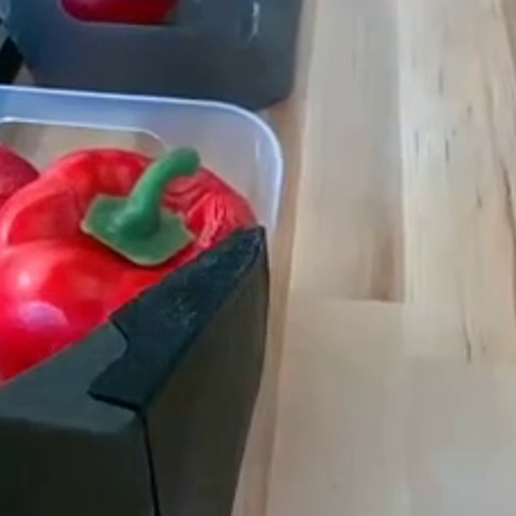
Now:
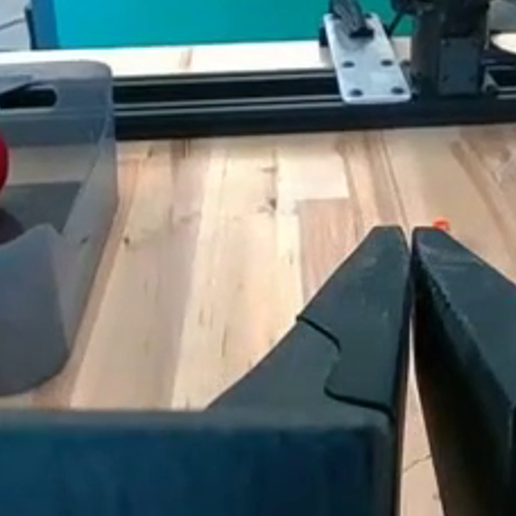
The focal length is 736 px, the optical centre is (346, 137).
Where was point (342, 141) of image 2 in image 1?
out of view
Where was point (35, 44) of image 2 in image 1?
out of view
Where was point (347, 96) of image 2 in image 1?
out of view
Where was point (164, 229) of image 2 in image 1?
out of view
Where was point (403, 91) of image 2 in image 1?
out of view
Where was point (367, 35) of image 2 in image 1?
out of view
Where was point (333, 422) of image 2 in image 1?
on the gripper
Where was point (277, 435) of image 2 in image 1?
on the gripper
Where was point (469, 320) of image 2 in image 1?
on the gripper
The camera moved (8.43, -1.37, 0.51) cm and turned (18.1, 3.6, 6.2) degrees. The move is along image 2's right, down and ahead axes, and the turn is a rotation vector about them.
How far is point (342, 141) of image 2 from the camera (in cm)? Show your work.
Same point in image 1: out of view, so can't triangulate
Depth by eye ≈ 52.1 cm
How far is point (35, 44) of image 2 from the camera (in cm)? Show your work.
Same point in image 1: out of view, so can't triangulate
Depth by eye ≈ 150.2 cm
